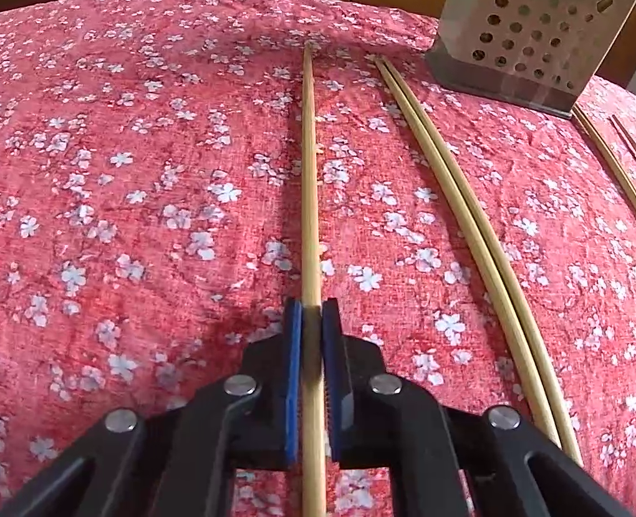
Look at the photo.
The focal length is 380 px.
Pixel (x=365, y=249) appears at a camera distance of 15.5 cm.
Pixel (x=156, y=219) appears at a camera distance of 14.8 cm.
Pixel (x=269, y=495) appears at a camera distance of 10.0 cm.
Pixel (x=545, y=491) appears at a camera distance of 5.4 cm.
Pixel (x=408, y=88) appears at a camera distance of 22.2 cm.
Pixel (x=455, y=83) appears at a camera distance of 24.2 cm.
